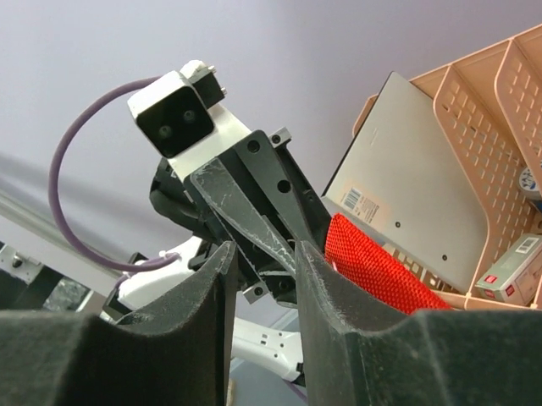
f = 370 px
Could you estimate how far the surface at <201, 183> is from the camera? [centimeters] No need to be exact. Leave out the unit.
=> 22
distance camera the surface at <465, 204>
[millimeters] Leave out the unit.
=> 529
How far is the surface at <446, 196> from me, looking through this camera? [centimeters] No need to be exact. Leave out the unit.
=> 52
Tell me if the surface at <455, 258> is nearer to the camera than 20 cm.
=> No
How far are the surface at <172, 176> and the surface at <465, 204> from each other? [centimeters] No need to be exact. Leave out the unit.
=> 43
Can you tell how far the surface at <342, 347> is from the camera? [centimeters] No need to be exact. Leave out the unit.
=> 6
